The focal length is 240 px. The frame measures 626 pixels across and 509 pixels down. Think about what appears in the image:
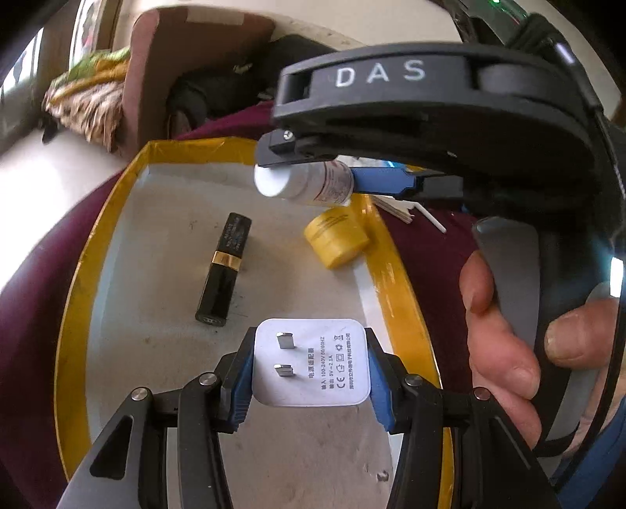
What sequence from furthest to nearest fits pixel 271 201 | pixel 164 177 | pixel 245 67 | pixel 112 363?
pixel 245 67 → pixel 271 201 → pixel 164 177 → pixel 112 363

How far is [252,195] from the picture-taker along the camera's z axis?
7.27 inches

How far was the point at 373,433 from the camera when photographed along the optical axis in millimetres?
131

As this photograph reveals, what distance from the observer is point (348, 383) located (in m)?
0.091

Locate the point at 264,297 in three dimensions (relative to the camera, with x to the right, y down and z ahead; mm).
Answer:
(-28, 18, 151)

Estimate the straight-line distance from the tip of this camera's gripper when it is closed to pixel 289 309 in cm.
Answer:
2.9

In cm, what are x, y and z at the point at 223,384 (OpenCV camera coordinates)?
(-2.9, 3.9, 7.2)

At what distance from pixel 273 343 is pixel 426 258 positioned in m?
0.229

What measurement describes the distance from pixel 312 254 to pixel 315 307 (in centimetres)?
4.4

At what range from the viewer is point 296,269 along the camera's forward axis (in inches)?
6.81

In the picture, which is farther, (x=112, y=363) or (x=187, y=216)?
(x=187, y=216)

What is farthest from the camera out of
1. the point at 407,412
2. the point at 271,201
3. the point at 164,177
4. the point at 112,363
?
the point at 271,201

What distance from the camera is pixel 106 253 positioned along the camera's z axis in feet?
0.325

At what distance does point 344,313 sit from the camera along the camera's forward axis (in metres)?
0.172

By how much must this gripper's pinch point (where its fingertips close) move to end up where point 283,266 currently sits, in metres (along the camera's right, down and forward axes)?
(-0.018, -0.037, 0.039)

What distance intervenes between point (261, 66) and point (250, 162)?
4.811ft

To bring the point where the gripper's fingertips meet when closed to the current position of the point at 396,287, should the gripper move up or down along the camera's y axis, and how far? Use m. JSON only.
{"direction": "up", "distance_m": 0.023}

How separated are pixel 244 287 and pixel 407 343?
11.2cm

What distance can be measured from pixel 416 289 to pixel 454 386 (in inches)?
4.24

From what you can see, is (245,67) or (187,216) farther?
(245,67)

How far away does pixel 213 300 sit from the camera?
12.1 cm

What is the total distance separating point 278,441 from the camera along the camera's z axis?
10.8cm

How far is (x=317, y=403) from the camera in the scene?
87 mm

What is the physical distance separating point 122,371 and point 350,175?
17.6 centimetres

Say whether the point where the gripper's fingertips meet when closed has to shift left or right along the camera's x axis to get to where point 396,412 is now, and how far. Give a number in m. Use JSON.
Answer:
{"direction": "right", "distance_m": 0.029}

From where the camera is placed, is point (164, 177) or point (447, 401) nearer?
point (447, 401)

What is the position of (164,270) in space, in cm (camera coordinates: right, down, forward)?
(-8.7, 0.0, 12.5)
